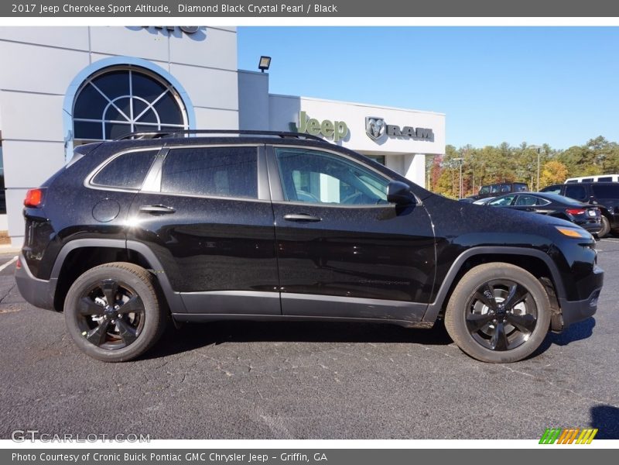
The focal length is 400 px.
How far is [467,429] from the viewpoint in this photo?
96.2 inches

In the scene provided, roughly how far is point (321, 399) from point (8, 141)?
1176cm

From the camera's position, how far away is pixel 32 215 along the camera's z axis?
3.39 meters

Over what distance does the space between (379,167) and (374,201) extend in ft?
1.06

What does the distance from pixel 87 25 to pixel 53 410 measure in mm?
11828

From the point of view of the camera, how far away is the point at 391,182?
317 cm

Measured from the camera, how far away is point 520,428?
8.04 feet

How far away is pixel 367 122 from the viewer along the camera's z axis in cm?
1875

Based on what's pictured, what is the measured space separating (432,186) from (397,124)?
58.9 meters

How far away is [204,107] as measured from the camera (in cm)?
1274

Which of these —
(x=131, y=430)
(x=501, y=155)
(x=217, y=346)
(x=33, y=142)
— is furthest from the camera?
(x=501, y=155)

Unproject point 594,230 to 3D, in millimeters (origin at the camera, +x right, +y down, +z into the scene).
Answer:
(7510, -51, 10648)

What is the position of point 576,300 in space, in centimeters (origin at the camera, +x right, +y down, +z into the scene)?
(218, 55, 330)

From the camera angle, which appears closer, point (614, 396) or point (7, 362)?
point (614, 396)

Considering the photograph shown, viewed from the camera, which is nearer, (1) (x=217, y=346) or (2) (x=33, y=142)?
(1) (x=217, y=346)

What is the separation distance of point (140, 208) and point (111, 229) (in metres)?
0.28

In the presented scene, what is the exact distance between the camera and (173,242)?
324 centimetres

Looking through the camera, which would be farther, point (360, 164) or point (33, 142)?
point (33, 142)

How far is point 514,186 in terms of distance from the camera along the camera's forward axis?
1029 inches

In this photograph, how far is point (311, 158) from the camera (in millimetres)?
3508

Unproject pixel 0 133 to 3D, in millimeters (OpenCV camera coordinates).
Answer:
(-9557, -3050, 12500)

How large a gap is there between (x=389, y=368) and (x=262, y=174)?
189 centimetres

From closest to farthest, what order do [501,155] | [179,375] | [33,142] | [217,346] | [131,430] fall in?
[131,430] → [179,375] → [217,346] → [33,142] → [501,155]
